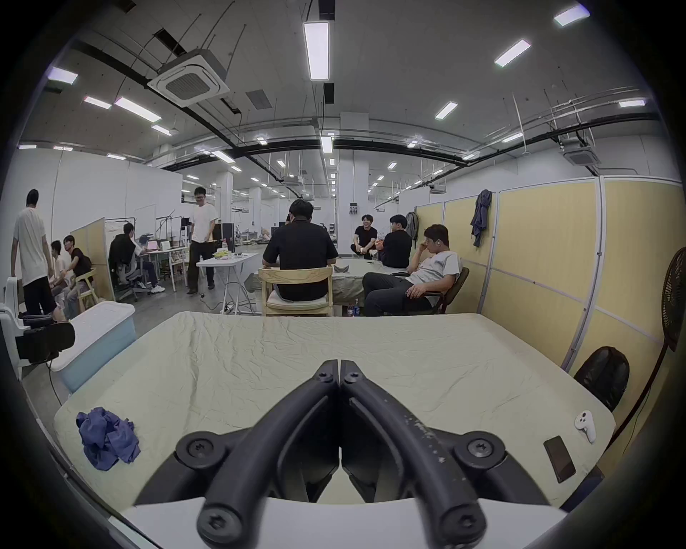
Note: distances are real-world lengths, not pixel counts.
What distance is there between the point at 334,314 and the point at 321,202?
6190 mm

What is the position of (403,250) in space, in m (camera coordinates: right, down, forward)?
(0.827, -0.340, 2.692)

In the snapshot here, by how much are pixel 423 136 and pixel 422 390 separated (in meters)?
8.468

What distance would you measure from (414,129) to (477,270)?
284.98 inches

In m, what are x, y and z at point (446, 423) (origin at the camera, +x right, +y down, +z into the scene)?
(0.286, 0.409, 0.414)

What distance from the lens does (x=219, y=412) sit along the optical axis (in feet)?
1.398

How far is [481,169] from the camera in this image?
6.077 meters

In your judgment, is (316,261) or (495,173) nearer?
(316,261)

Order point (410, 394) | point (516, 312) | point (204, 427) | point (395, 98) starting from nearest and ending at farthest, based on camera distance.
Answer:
1. point (204, 427)
2. point (410, 394)
3. point (516, 312)
4. point (395, 98)

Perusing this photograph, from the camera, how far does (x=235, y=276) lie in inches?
76.87

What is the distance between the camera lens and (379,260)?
3.227 metres

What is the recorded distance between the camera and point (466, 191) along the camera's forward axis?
280.26 inches

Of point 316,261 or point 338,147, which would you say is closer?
point 316,261

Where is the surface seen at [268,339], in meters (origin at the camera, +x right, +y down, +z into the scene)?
(-0.342, 0.293, 0.858)

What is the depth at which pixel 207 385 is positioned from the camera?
1.698 feet

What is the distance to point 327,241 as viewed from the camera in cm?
151.4

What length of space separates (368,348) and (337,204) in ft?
20.188

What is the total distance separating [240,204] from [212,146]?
2643 millimetres

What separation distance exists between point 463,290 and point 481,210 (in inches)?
31.45

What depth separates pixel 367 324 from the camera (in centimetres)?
104.5

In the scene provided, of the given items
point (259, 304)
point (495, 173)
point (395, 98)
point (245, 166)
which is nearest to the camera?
point (259, 304)

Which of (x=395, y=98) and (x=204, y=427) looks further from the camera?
(x=395, y=98)

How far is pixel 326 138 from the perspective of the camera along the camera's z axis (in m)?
4.545
